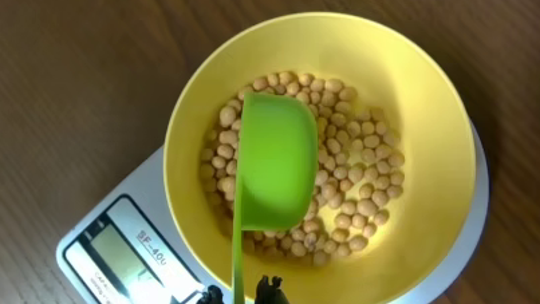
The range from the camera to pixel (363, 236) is 205 millimetres.
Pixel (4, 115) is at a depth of 260 millimetres.
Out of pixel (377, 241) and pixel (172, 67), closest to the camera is pixel (377, 241).
